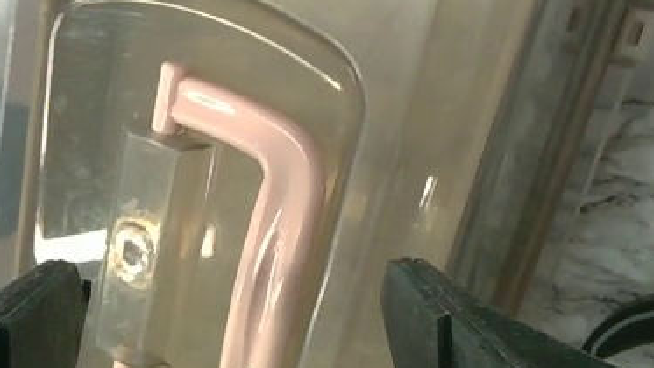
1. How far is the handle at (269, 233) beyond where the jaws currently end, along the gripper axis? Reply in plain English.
0.035m more.
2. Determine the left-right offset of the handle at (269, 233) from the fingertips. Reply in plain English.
0.008m to the right to line up with the handle at (269, 233).
